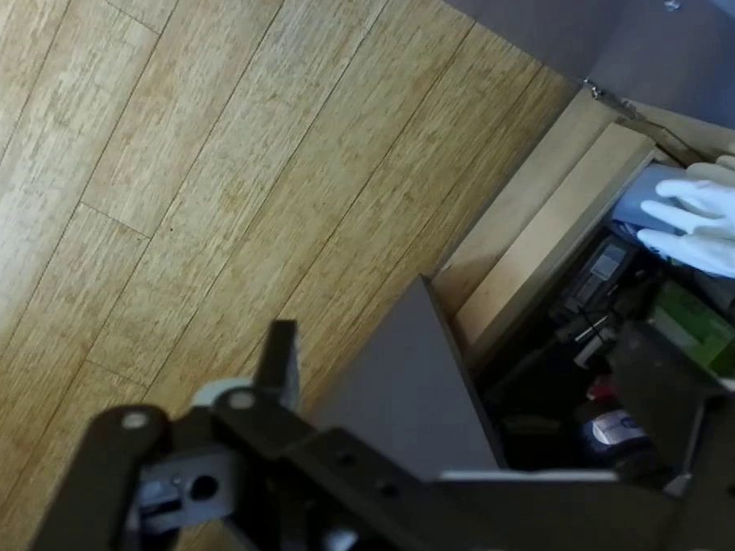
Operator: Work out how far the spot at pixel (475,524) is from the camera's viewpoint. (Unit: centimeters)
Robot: 7.5 cm
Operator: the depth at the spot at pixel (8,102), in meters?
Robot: 0.944 m
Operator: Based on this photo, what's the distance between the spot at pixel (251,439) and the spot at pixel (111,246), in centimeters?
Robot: 105.9 cm
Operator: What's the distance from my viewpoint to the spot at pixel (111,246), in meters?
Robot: 1.059 m
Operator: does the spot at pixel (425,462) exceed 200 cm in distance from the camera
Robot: no
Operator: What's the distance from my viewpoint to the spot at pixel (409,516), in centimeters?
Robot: 7.7 cm
